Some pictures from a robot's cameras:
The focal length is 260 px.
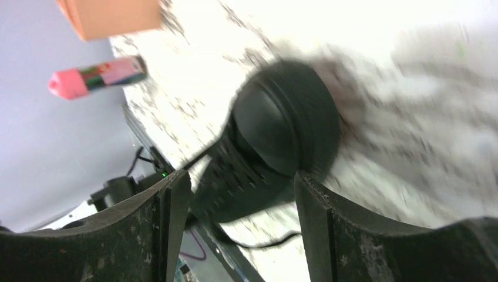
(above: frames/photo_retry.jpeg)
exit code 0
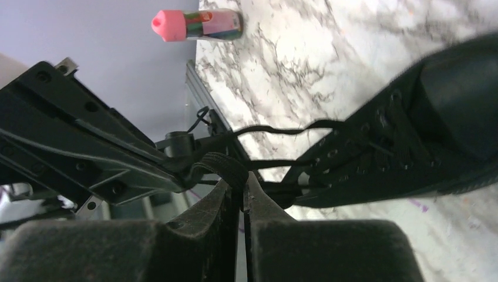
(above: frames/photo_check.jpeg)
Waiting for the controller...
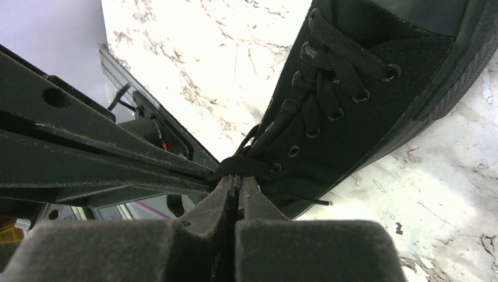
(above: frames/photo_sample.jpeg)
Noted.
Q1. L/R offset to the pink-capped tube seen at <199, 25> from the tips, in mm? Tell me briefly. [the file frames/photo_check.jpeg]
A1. Something like 68 millimetres to the left.

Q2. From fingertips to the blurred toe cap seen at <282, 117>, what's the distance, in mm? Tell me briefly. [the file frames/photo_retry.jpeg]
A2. About 41 millimetres straight-line.

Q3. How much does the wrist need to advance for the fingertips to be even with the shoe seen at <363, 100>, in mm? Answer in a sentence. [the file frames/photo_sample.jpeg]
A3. I'd say 15 millimetres.

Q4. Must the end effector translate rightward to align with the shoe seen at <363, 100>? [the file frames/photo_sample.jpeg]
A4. yes

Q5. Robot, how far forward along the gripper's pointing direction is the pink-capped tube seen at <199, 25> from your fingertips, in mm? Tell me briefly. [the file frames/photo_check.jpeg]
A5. Around 288 millimetres to go.

